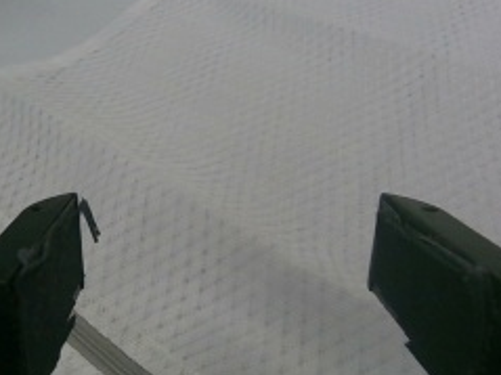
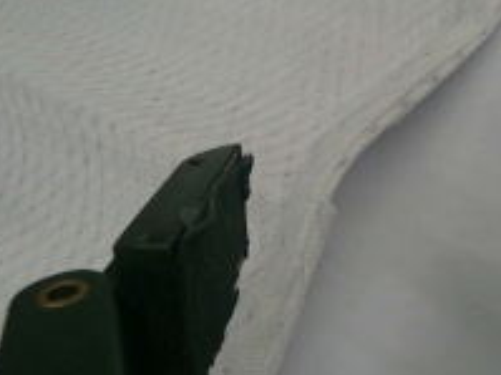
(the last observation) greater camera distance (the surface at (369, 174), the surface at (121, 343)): the surface at (369, 174)
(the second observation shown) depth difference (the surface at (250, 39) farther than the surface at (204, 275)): 10.7 centimeters
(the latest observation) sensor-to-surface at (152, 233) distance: 7.7 centimeters
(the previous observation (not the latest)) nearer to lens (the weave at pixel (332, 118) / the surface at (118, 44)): the weave at pixel (332, 118)
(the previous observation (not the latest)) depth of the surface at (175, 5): 30.5 centimeters
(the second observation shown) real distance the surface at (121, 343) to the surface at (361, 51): 13.1 centimeters
